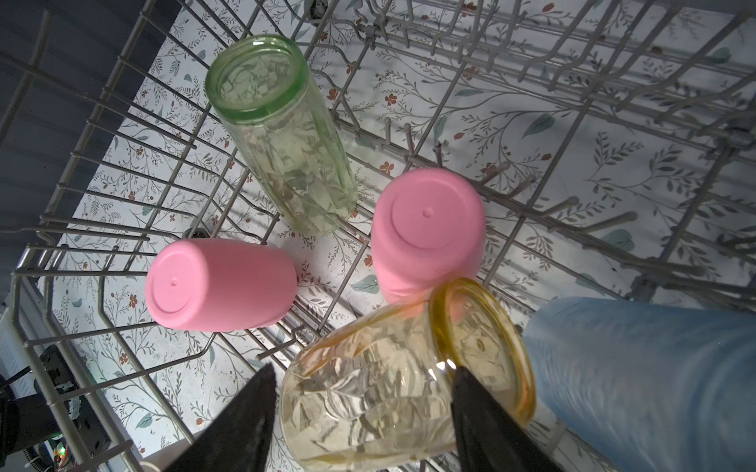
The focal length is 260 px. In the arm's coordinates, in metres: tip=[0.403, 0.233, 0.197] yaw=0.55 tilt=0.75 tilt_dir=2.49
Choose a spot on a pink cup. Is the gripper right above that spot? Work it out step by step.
Pink cup: pixel (219, 284)
Spot straight below the gripper: (419, 324)
Offset right in the image ~ -0.123 m
Offset up in the image ~ 0.035 m
Image right, in the arm's axes = (cos(yaw), sin(yaw)) = (cos(0.55), sin(0.55)) = (0.853, 0.523)
Image up, in the arm's axes = (-sin(yaw), cos(yaw)) = (-0.523, 0.853)
Move = offset right * image right + offset up * image up = -0.123 * (0.853, 0.523) + 0.035 * (-0.523, 0.853) = (-0.123, -0.034) m
Target = tip + move = (0.403, 0.233) + (-0.123, -0.034) = (0.280, 0.199) m
Length of the move = sqrt((-0.123)**2 + (-0.034)**2) = 0.128 m
Lined up (within 0.02 m)? 0.128 >= 0.02, so no
